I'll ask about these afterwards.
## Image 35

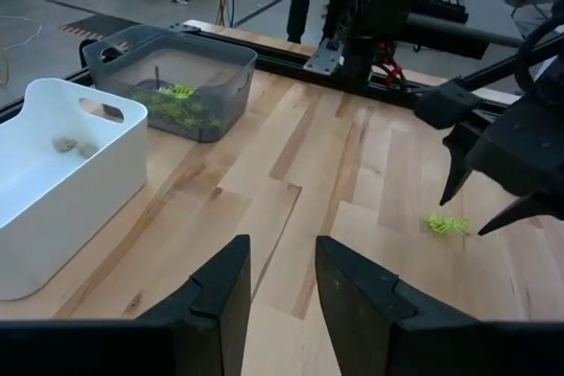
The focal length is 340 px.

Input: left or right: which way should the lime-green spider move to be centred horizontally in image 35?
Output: Left.
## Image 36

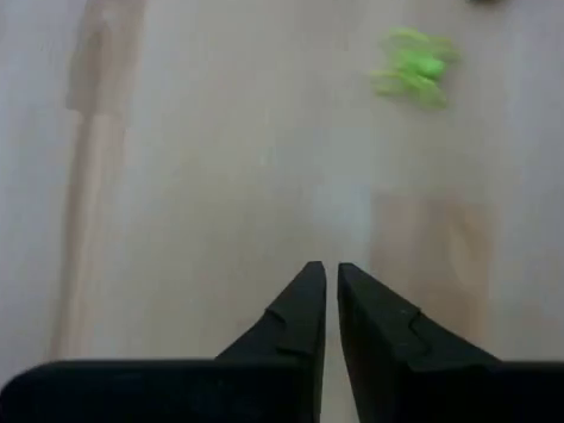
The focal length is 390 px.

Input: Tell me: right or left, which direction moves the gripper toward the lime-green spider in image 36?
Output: Right.
